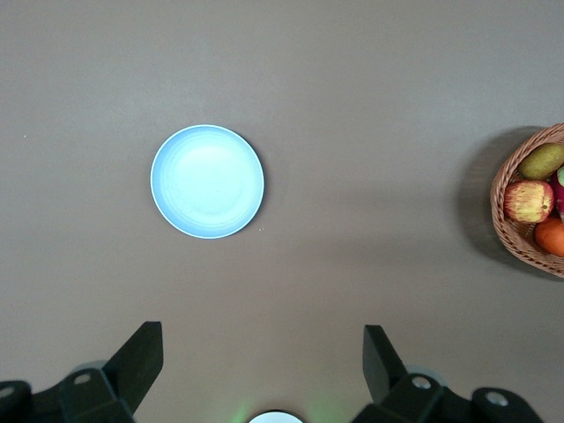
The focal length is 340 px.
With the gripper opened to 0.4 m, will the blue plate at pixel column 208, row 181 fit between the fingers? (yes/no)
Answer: yes
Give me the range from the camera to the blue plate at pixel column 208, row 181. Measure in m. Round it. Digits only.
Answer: 0.61
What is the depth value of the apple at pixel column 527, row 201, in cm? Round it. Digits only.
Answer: 53
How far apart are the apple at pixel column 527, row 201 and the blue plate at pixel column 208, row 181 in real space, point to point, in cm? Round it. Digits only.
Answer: 53
